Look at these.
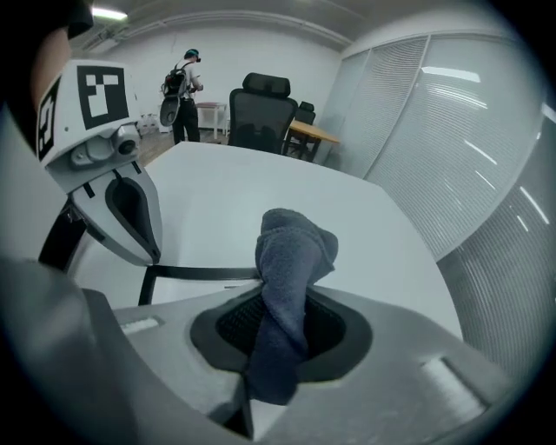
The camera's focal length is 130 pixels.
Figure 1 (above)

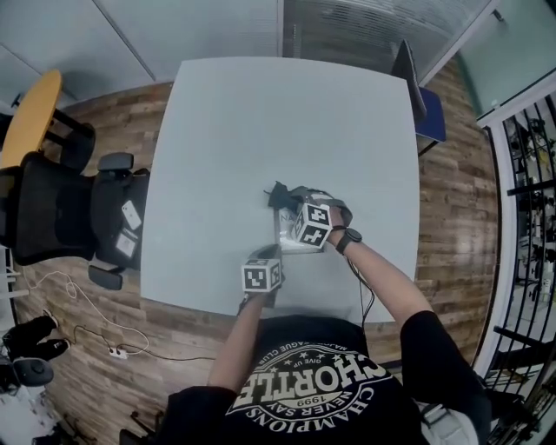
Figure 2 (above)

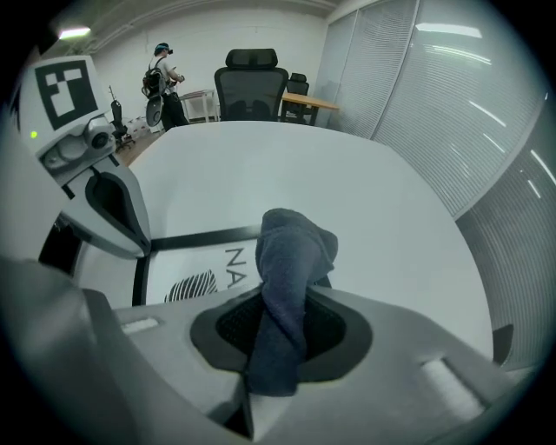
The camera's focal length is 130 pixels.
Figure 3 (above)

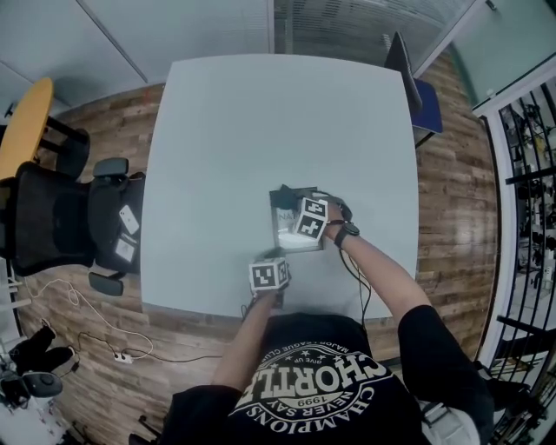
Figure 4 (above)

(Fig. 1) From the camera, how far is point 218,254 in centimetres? 17.5 centimeters from the camera.
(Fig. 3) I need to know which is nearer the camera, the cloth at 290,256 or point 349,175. The closer one is the cloth at 290,256.
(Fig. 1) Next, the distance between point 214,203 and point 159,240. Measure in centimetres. Roughly 13.9 centimeters.
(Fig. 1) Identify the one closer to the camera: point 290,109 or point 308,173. Closer: point 308,173
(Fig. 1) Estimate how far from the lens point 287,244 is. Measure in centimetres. 9.8 centimeters.
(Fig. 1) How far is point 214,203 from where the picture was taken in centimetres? Depth: 23.8 centimeters.
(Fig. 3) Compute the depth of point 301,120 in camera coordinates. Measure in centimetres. Approximately 189.5 centimeters.
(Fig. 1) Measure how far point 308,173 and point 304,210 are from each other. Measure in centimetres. Roughly 20.7 centimeters in a straight line.
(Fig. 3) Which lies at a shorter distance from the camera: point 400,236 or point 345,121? It looks like point 400,236 is nearer.
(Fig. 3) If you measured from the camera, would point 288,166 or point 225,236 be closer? Point 225,236 is closest.
